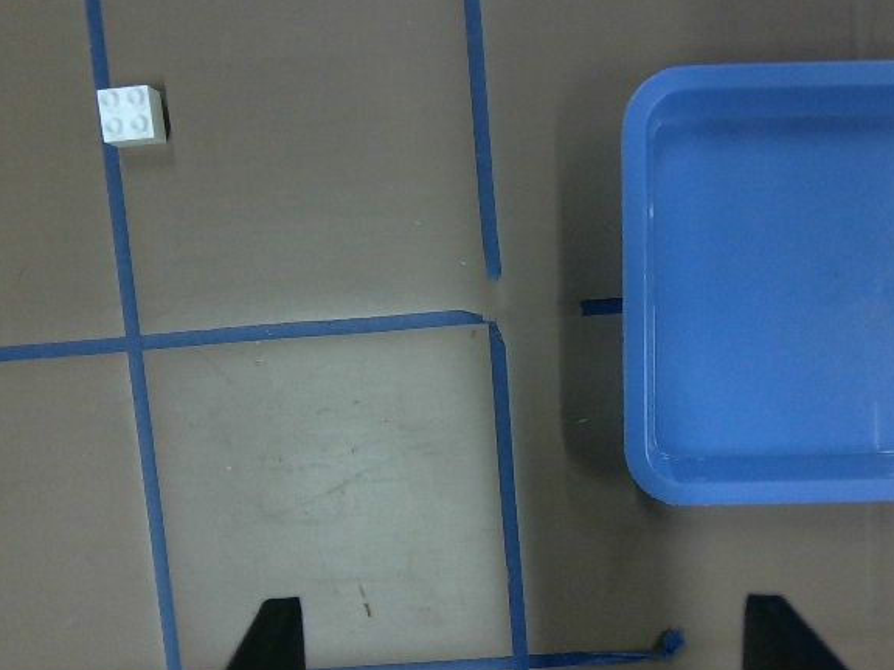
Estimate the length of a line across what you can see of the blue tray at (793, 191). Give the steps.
Actual size ≈ 26.5 cm
Edges: (793, 64), (793, 501)
Apparent size = 501 − 64 = 437 px
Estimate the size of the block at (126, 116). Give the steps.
Actual size ≈ 3.6 cm
Edges: (101, 119), (161, 113)
Apparent size = √((161 − 101)² + (119 − 113)²) = 60 px
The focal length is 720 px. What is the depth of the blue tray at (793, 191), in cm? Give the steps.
Depth = focal length × actual size ÷ apparent size = 720 × 26.5 ÷ 437 = 43.7 cm
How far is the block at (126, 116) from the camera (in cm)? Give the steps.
Depth = focal length × actual size ÷ apparent size = 720 × 3.6 ÷ 60 = 43.2 cm
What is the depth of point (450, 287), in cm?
47.0
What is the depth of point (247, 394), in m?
0.479
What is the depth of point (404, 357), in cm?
47.5
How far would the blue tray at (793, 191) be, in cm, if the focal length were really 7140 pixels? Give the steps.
Depth = focal length × actual size ÷ apparent size = 7140 × 26.5 ÷ 437 = 433.0 cm
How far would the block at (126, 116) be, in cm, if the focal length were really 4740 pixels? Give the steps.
Depth = focal length × actual size ÷ apparent size = 4740 × 3.6 ÷ 60 = 284.4 cm
